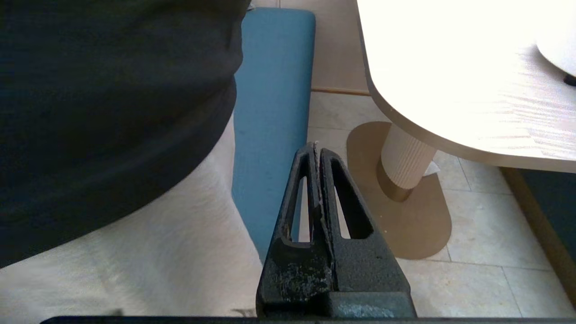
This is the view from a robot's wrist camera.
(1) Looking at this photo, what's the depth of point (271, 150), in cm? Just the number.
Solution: 70.0
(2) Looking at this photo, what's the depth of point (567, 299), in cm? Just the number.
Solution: 93.5
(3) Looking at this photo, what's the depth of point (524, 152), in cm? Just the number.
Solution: 32.8
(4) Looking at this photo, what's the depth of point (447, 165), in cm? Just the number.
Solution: 130.0
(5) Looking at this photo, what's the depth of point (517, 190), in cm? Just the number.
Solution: 118.7
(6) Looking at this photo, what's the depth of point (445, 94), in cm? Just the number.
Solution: 39.9
